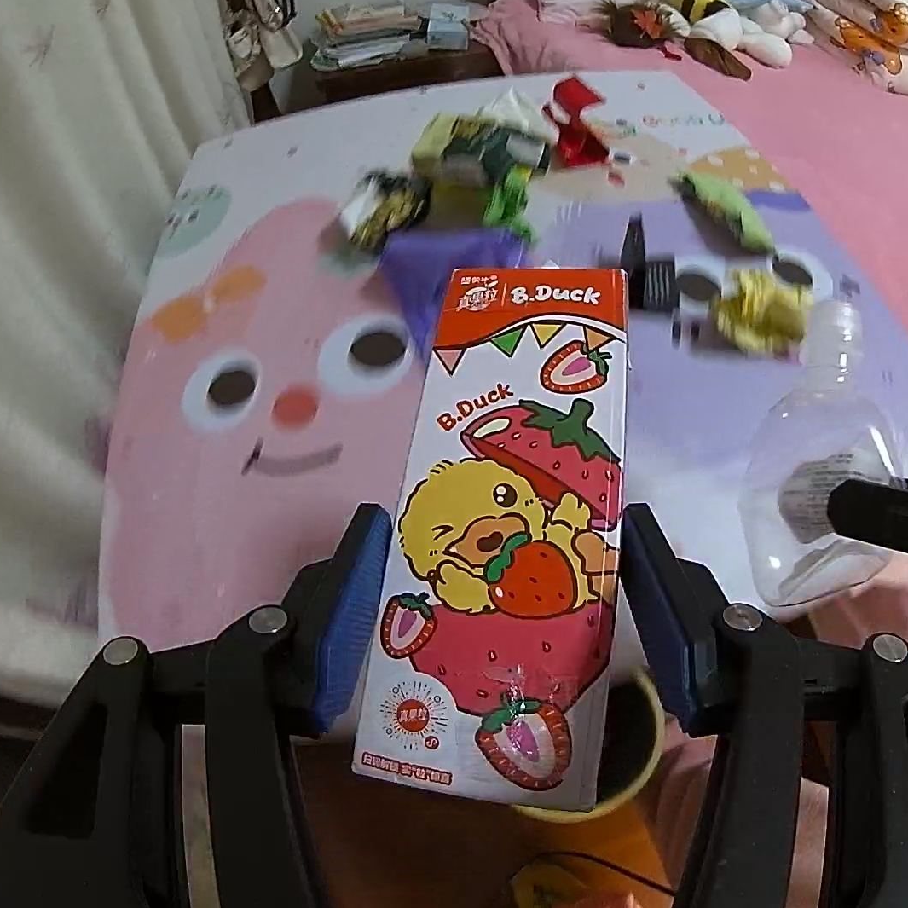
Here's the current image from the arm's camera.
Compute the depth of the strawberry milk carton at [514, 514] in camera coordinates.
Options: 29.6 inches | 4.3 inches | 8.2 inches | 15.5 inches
4.3 inches
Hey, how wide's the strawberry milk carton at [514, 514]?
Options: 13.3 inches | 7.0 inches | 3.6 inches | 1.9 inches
1.9 inches
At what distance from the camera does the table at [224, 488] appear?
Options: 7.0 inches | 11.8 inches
11.8 inches
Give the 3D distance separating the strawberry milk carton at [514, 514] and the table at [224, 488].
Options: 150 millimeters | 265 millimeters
265 millimeters
